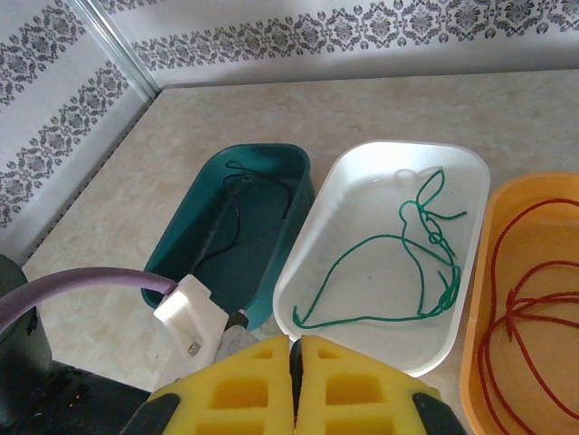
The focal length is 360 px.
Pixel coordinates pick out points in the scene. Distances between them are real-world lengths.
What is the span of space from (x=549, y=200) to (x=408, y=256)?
13.9cm

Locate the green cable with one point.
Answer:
(434, 237)

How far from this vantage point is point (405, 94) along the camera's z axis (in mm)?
533

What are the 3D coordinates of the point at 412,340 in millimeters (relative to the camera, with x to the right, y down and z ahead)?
(117, 112, 335)

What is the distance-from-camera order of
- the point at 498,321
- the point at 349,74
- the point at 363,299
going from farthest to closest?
the point at 349,74 → the point at 363,299 → the point at 498,321

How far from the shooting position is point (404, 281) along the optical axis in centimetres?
37.0

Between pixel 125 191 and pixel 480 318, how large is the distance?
591mm

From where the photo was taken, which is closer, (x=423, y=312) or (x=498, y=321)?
(x=498, y=321)

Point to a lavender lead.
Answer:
(83, 277)

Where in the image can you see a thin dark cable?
[237, 213]

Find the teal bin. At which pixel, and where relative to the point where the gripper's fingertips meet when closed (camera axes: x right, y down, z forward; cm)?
(185, 231), offset (-13.7, -2.2, 37.5)

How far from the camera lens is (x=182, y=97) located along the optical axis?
77.3 centimetres

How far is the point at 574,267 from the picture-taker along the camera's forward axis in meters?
0.321

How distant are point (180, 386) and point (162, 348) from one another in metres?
0.406

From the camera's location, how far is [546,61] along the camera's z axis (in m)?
0.483

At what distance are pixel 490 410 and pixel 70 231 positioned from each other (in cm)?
67.3

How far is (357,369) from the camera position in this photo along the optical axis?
0.072m

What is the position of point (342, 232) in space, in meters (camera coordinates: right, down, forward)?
(0.063, 0.013, 0.428)

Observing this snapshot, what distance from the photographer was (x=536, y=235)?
13.65 inches

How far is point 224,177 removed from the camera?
51.8 centimetres

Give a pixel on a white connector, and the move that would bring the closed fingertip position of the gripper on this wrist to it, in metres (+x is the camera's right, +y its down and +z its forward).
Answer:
(192, 313), offset (-0.045, 0.006, 0.068)

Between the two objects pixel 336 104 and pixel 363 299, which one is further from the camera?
pixel 336 104

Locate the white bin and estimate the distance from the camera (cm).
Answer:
(312, 263), 39.0 cm
